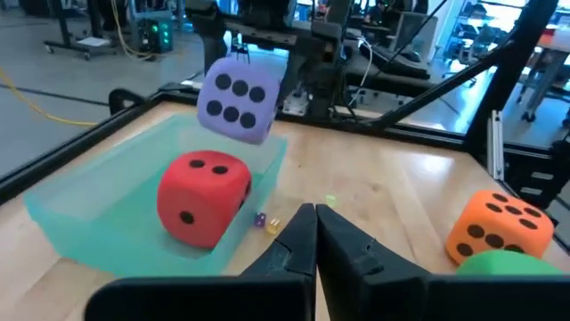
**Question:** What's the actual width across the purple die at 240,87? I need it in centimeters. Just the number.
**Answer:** 8.1

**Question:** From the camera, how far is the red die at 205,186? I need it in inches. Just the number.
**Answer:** 11.0

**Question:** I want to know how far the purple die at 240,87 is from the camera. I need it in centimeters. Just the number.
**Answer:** 30.4

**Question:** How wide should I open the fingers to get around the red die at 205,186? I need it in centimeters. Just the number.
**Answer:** 8.0

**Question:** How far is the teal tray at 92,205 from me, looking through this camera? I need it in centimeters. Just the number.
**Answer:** 33.5

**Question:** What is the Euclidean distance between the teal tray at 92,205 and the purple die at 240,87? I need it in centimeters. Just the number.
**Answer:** 22.3

